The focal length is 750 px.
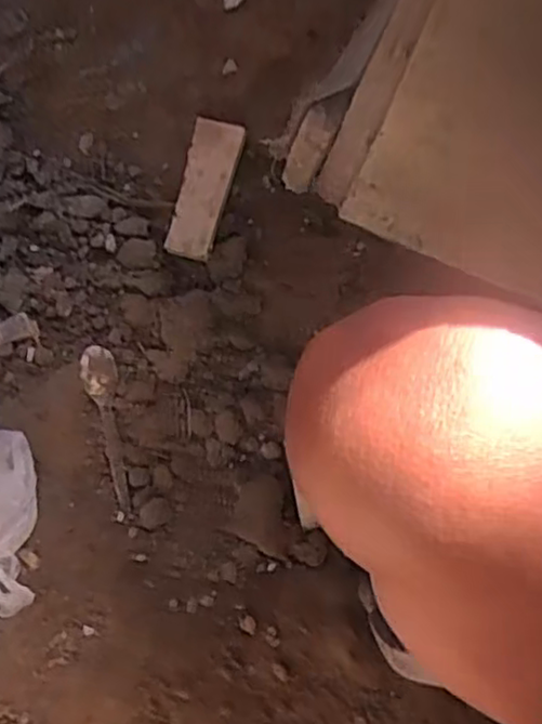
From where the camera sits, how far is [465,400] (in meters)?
0.227

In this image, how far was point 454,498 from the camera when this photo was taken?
0.225 metres

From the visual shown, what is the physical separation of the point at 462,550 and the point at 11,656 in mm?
462

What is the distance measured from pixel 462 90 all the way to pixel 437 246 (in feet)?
0.502

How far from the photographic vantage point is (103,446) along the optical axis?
636mm

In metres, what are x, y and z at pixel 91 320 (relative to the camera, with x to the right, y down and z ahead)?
(-0.160, -0.036, 0.666)

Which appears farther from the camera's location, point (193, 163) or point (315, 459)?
point (193, 163)

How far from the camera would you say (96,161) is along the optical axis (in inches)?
26.85

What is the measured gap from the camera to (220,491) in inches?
25.16

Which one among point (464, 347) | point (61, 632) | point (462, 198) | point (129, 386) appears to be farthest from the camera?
point (129, 386)

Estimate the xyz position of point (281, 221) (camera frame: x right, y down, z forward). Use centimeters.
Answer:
(0.9, -12.5, 67.7)

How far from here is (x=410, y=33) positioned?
0.437 m

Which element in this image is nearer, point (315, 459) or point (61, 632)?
point (315, 459)

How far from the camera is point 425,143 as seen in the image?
47.1 centimetres

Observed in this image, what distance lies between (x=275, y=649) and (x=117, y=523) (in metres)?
0.165

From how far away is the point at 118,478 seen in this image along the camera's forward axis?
632 mm

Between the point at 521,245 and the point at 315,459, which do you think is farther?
the point at 521,245

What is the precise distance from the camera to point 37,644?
22.48 inches

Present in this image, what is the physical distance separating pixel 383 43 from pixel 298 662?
0.447 m

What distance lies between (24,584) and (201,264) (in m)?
0.305

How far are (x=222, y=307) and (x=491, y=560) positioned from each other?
45.8 cm

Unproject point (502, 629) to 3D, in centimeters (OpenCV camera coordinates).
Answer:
(7.6, 8.8, 24.6)

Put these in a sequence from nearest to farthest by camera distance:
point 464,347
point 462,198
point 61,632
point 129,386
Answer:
point 464,347
point 462,198
point 61,632
point 129,386
